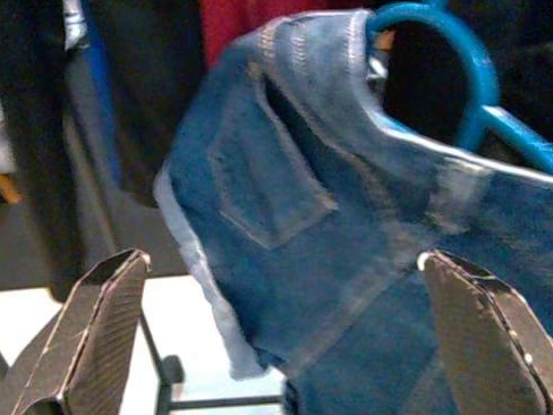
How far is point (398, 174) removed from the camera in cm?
19.6

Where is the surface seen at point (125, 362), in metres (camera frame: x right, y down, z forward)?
(-0.029, 0.030, 0.088)

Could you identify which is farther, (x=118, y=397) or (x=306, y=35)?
(x=306, y=35)

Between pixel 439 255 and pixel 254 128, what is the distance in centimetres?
17.1

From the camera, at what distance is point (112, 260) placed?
0.322 ft

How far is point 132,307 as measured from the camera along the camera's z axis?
94 millimetres

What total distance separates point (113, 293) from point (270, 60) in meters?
0.17

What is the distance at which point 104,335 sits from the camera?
0.08m

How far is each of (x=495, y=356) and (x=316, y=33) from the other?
0.16 m

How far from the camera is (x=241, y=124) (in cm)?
26.7

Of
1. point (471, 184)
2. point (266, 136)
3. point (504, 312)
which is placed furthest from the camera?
point (266, 136)

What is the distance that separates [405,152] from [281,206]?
106 millimetres

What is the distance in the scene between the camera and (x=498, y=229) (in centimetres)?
18.1

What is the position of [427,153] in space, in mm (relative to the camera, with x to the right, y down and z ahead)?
(57, -20, 177)

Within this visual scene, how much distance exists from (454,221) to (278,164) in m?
0.11

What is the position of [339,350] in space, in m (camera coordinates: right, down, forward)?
(0.040, 0.092, 0.299)

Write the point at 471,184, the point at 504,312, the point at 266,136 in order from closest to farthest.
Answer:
the point at 504,312, the point at 471,184, the point at 266,136

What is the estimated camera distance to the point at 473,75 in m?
0.19

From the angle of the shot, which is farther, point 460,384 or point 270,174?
point 270,174

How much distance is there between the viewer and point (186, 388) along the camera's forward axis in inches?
36.96

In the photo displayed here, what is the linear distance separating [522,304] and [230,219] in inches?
9.74

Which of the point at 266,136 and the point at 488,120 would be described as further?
the point at 266,136

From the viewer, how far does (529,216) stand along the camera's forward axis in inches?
6.76
